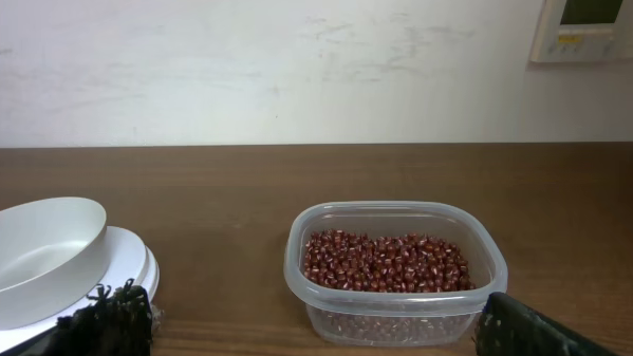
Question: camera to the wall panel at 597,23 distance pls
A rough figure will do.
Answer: About 51 cm from the camera.

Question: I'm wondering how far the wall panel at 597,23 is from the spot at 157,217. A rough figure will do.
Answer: Roughly 69 cm.

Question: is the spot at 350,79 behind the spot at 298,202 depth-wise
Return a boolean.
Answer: True

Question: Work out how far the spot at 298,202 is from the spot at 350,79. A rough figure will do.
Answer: Roughly 24 cm.

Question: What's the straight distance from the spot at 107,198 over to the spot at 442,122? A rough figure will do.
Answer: They're about 54 cm apart.

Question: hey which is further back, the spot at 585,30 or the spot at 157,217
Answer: I think the spot at 585,30.

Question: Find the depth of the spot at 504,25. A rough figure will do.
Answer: Around 52 cm.

